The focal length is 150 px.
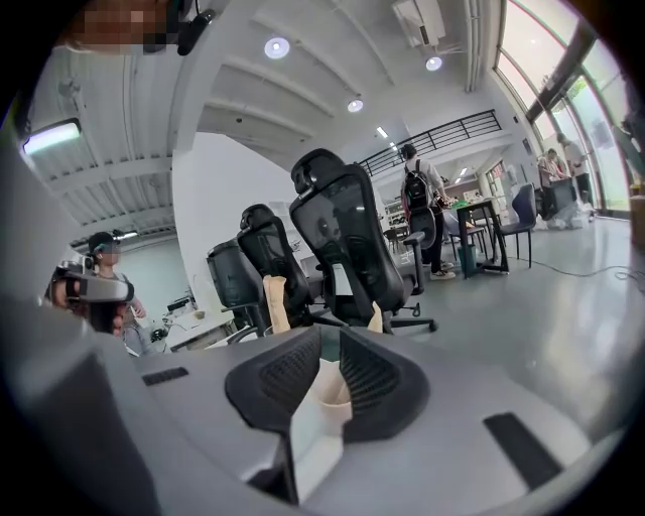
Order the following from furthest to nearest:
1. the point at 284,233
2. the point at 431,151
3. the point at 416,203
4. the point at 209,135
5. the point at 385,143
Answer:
the point at 385,143, the point at 431,151, the point at 209,135, the point at 416,203, the point at 284,233

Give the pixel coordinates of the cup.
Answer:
(333,390)

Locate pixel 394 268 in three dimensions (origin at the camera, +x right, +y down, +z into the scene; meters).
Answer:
(0.288, 0.065, 0.625)

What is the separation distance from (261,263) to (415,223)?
1579mm

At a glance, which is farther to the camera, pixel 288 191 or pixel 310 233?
pixel 288 191

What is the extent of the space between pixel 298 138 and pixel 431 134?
4.993 m

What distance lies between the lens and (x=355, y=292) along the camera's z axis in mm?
660

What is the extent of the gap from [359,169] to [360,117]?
604.0cm

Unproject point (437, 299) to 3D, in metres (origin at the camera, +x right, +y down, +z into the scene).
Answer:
(0.972, 0.410, 1.145)

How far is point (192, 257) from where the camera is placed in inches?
50.82

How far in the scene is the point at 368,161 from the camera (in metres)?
5.182

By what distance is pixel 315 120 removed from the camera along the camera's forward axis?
4.747 metres

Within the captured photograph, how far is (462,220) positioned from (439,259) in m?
0.511

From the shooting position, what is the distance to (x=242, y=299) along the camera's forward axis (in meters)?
1.231

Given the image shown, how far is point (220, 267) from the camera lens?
1.295 m

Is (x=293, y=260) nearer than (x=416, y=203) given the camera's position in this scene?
Yes

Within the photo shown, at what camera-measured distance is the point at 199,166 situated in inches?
73.67

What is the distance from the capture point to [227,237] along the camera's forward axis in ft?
6.667
